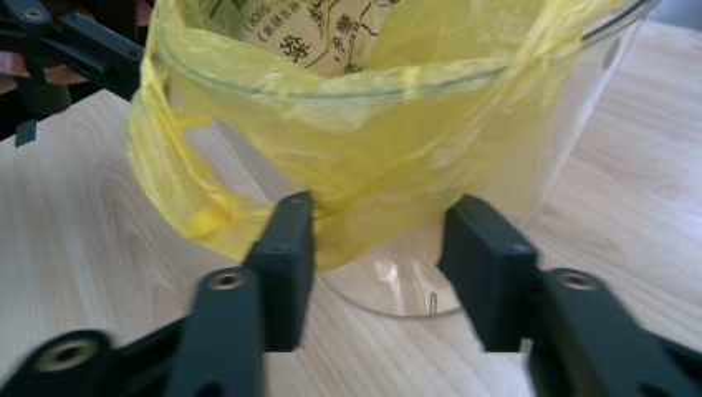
Point (x=28, y=196) has a depth from the camera of 33.5 centimeters.
Of point (x=686, y=159) and point (x=581, y=285), the lower depth value goes to point (x=581, y=285).
Relative to the camera, point (x=43, y=286) sits at a depth of 26.6 centimeters.
Out of point (x=272, y=278) and point (x=105, y=33), closest to the camera is point (x=272, y=278).
